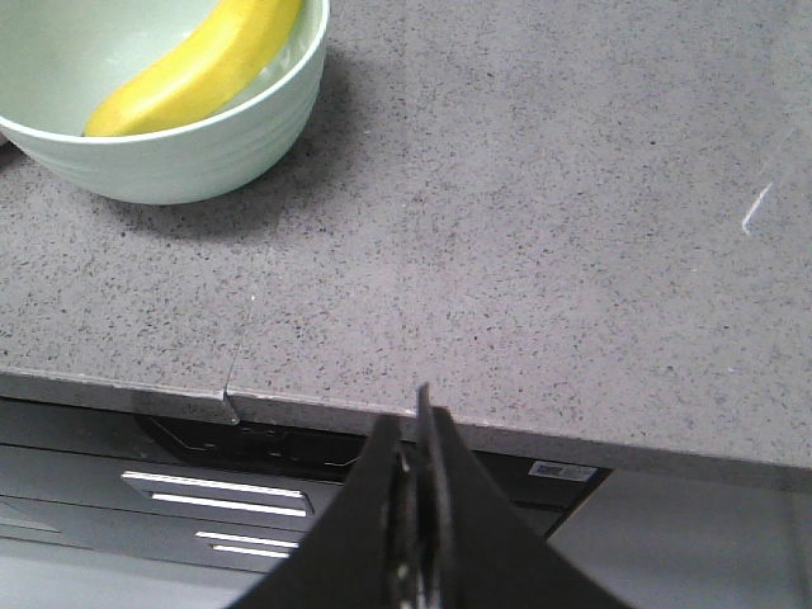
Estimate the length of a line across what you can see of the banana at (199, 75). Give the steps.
Real span ≈ 4.1 cm
Opposite edges: (176, 47), (223, 103)
Apparent span = √((223 - 176)² + (103 - 47)²) = 73 px
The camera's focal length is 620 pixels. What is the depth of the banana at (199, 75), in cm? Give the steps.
Depth = focal length × real span / apparent span = 620 × 4.1 / 73 = 34.8 cm
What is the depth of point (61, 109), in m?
0.377
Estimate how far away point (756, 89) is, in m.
0.449
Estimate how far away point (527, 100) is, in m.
0.442
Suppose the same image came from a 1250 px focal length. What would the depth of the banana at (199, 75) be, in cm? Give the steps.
Depth = focal length × real span / apparent span = 1250 × 4.1 / 73 = 70.2 cm
